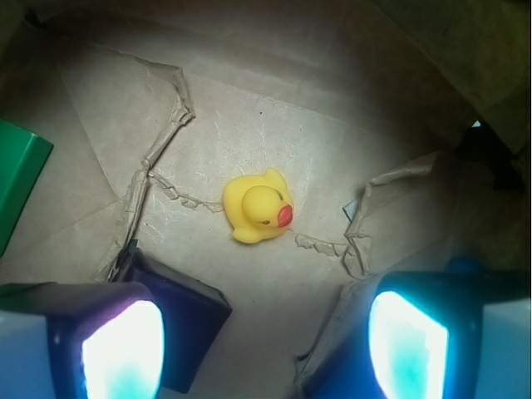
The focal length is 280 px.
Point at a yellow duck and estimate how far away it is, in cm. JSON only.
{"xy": [258, 201], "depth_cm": 11.1}
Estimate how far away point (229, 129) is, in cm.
13.8
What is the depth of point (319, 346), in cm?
12.9
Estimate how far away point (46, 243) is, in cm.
12.5
